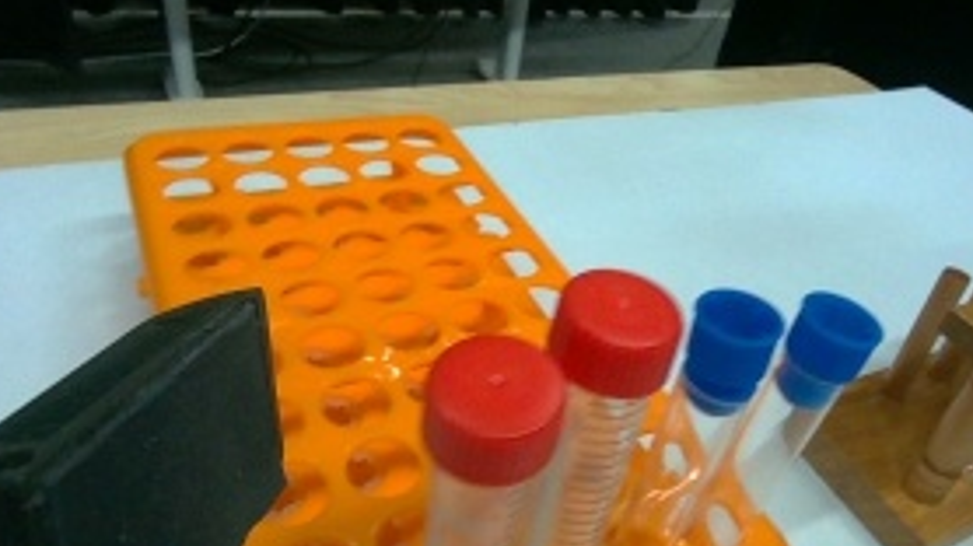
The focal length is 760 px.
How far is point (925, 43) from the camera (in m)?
1.21
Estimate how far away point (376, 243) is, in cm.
25.7
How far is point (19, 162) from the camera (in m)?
0.35
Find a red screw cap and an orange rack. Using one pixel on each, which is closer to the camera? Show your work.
Red screw cap: at (498, 386), depth ~ 10.8 cm
Orange rack: at (348, 215), depth ~ 26.9 cm
Comparison: 10.8 < 26.9
Closer: red screw cap
